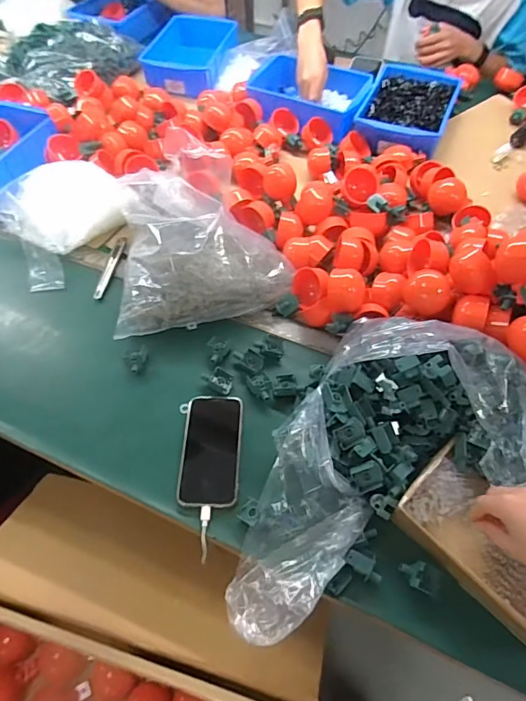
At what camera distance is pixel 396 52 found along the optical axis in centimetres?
121.6

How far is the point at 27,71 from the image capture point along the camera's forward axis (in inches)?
41.24

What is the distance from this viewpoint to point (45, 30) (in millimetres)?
1107

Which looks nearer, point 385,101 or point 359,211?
point 359,211

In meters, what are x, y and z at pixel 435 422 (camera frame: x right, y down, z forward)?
(0.212, 0.089, 0.565)

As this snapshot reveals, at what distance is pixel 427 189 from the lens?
0.836 meters

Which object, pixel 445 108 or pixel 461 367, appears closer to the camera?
pixel 461 367

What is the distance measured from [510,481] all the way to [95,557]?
53.6cm

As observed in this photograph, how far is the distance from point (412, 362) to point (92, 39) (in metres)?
1.086

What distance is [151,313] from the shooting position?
0.675 metres

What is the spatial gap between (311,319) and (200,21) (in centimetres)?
92.6

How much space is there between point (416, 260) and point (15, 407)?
606mm

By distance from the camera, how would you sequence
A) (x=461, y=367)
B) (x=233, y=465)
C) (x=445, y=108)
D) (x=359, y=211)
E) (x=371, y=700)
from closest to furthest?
(x=461, y=367) → (x=233, y=465) → (x=359, y=211) → (x=445, y=108) → (x=371, y=700)

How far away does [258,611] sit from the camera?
47.1 centimetres

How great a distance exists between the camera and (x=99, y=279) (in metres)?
0.757

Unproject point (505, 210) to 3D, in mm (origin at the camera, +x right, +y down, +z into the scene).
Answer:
(451, -261, 854)

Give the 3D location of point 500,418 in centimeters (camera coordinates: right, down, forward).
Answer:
(27.0, 7.7, 52.2)

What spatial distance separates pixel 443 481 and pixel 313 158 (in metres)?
0.638

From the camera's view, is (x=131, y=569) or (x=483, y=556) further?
(x=131, y=569)

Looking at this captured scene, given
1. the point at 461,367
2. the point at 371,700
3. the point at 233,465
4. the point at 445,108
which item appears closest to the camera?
the point at 461,367

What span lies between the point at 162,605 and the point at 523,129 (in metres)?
1.090

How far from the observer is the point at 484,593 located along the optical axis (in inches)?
18.37

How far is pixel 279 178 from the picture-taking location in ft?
2.666
